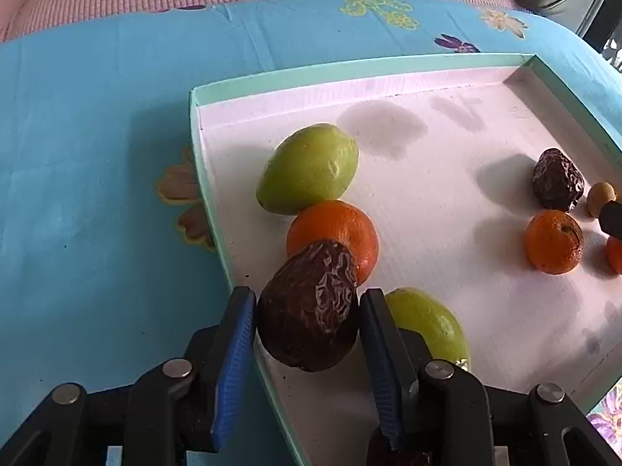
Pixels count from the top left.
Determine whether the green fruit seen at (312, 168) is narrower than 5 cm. Yes
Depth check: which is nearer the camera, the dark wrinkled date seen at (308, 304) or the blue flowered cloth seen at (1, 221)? The dark wrinkled date
